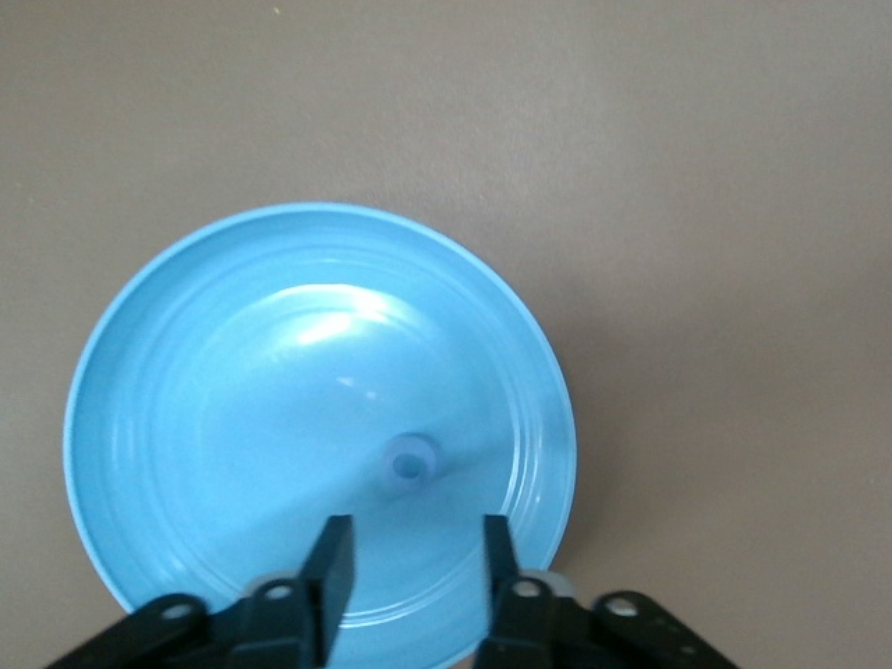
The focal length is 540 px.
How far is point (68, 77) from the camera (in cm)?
21.6
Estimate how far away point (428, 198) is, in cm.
22.6
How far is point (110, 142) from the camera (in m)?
0.219
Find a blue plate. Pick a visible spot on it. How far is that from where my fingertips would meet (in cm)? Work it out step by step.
Where the fingertips would meet: at (416, 544), depth ≈ 16.4 cm
Blue plate: at (308, 363), depth ≈ 22.6 cm
Forward = object depth - fingertip depth = 22.6 - 16.4 = 6.2 cm
Right of the fingertips ≈ -4.9 cm
Down from the fingertips ≈ -5.3 cm
Distance = √(forward² + right² + down²) = √(6.2² + (-4.9)² + (-5.3)²) = 9.5 cm
